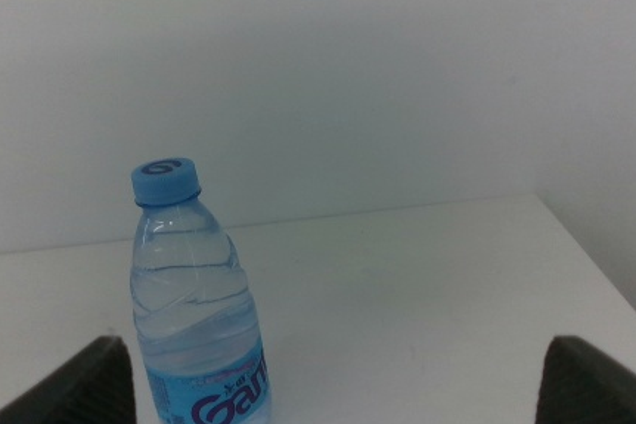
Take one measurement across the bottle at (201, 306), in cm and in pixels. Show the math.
Physical span: about 6.3 cm
Edge pixels: (134, 320), (251, 296)
Span in pixels = sqrt((251 - 134)^2 + (320 - 296)^2) = 119 px
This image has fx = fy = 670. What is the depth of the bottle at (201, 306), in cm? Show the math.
Depth = focal length * physical span / span in pixels = 670 * 6.3 / 119 = 35.5 cm
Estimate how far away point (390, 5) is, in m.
0.580
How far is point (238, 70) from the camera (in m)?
0.604
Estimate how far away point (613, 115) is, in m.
0.620
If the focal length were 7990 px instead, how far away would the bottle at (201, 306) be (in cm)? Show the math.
Depth = focal length * physical span / span in pixels = 7990 * 6.3 / 119 = 423.0 cm
